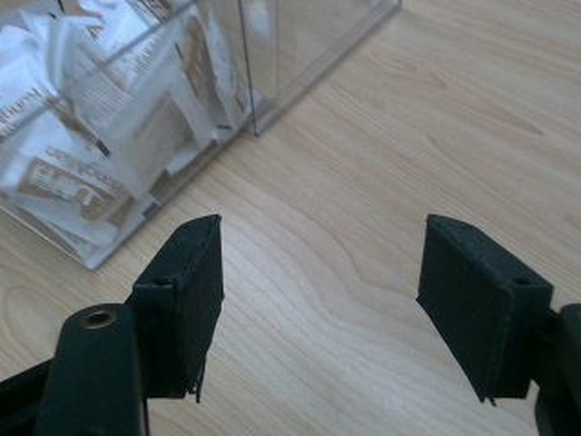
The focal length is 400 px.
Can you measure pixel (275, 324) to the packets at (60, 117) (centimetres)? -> Somewhere around 14.2 cm.
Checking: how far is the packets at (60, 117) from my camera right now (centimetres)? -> 18.2 cm, roughly.
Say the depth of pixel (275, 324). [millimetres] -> About 200 mm.
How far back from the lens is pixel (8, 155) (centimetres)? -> 17.3 cm from the camera.
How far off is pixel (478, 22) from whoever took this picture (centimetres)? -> Pixel (478, 22) sits about 31.7 cm away.
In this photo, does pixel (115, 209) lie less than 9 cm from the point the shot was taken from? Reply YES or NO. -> NO
